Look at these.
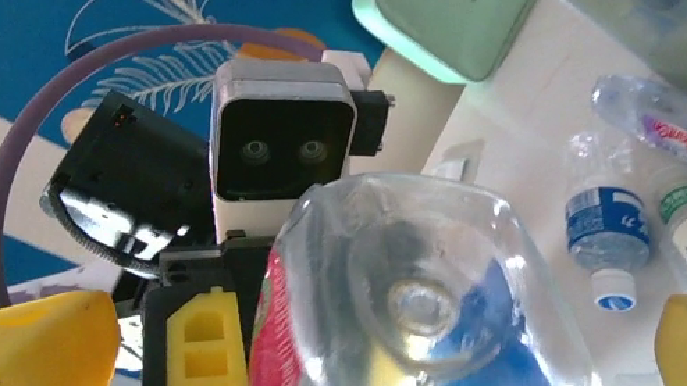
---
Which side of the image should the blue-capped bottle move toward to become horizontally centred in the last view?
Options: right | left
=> left
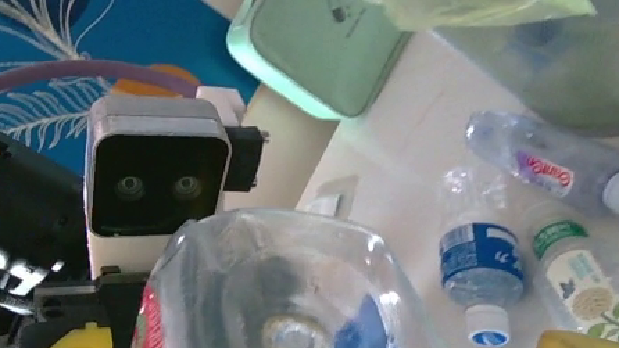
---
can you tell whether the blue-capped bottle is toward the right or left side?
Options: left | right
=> right
